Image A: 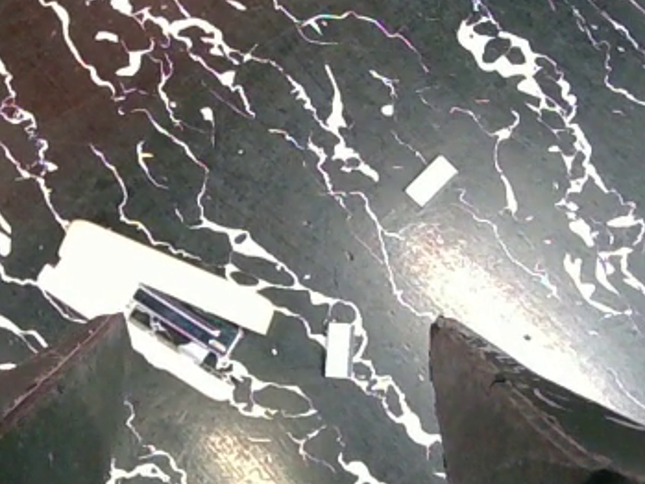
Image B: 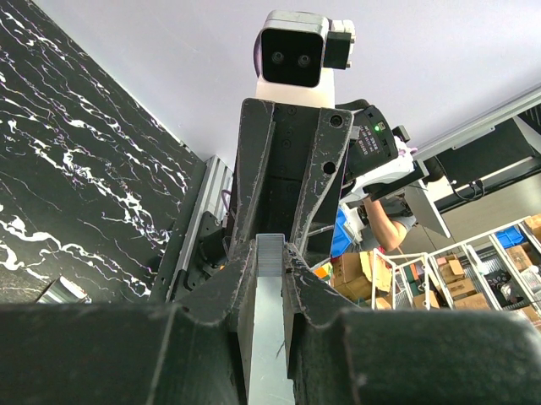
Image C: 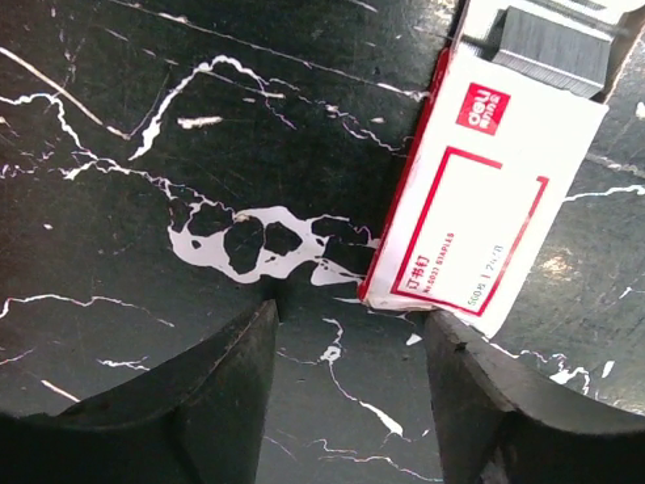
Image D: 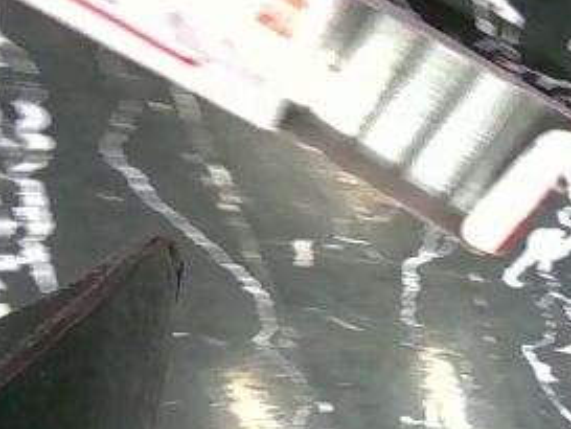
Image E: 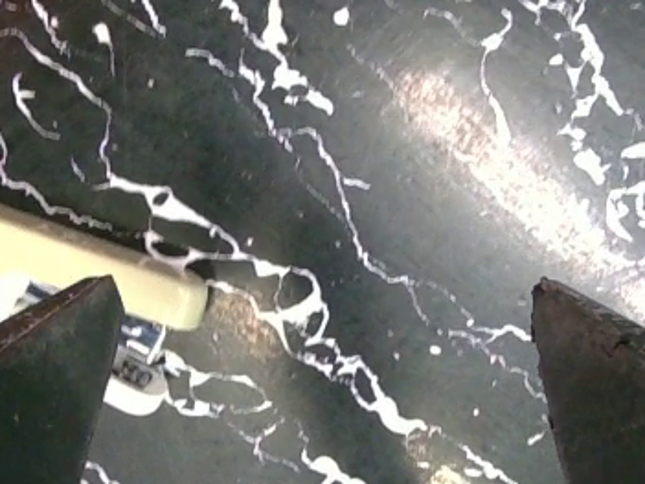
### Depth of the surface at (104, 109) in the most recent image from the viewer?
about 27.1 centimetres

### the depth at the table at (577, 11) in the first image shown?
about 36.7 centimetres

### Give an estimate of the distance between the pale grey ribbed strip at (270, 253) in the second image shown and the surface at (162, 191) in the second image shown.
about 54.1 centimetres

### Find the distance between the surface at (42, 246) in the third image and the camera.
about 15.1 centimetres

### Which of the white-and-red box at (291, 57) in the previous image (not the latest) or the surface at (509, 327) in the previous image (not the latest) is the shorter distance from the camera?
the white-and-red box at (291, 57) in the previous image (not the latest)

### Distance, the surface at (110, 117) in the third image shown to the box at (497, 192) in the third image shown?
about 10.0 centimetres

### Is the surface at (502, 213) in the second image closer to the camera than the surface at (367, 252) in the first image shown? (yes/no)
no

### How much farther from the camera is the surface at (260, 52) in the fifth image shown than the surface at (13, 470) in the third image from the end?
22.5 centimetres

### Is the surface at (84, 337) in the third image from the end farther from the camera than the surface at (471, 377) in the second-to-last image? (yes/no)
no

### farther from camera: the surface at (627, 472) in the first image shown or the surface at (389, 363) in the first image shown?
the surface at (389, 363) in the first image shown

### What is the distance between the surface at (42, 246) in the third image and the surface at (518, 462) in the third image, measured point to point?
about 13.9 centimetres

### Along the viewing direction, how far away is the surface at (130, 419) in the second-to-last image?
about 12.6 centimetres

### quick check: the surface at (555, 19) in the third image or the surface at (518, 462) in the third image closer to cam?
the surface at (518, 462) in the third image

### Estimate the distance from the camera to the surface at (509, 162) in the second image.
about 86.3 centimetres

